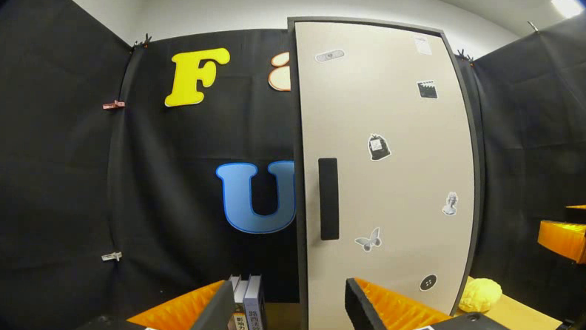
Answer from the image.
* **camera depth of the surface at (428, 95):** 418mm
* **the surface at (102, 216) or the surface at (492, 150) in front:** the surface at (102, 216)
* **spatial distance the surface at (492, 150) to the surface at (248, 248):** 1279mm
* **the surface at (248, 248) z-depth:** 920mm
* **which nearer the surface at (131, 307) vs the surface at (402, 57):** the surface at (402, 57)
